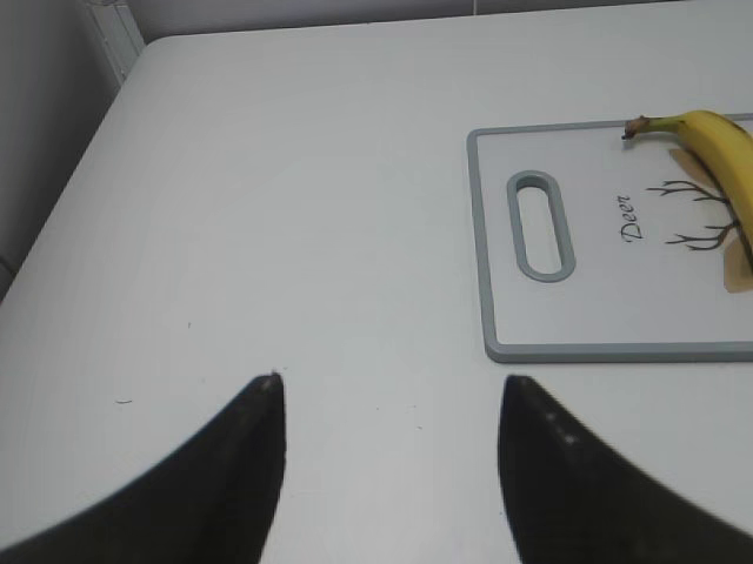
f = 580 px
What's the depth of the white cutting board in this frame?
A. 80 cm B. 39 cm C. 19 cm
B.
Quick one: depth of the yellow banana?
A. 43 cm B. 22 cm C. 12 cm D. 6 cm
A.
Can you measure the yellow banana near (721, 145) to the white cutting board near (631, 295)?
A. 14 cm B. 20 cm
A.
